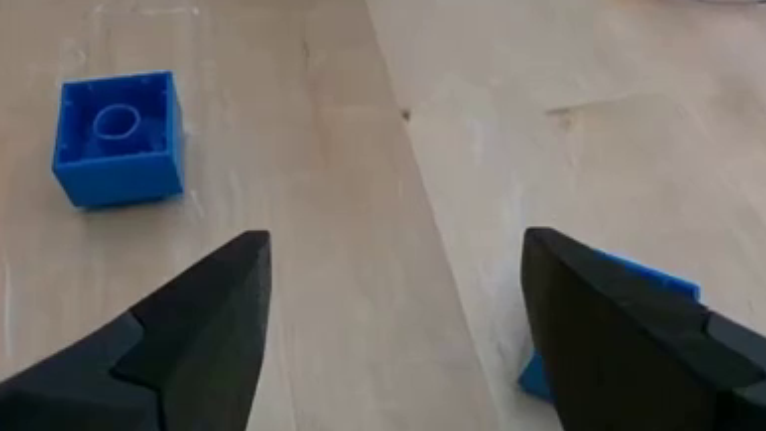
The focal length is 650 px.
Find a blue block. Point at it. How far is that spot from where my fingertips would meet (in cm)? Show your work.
Where the fingertips would meet: at (400, 253), depth ≈ 10.9 cm
Blue block: at (120, 138), depth ≈ 17.6 cm
Ahead = object depth - fingertip depth = 17.6 - 10.9 = 6.7 cm
Right of the fingertips ≈ -7.0 cm
Down from the fingertips ≈ -2.0 cm
Total distance = √(ahead² + right² + down²) = √(6.7² + (-7.0)² + (-2.0)²) = 9.9 cm
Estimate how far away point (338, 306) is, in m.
0.169
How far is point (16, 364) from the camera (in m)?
0.160
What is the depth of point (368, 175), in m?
0.196
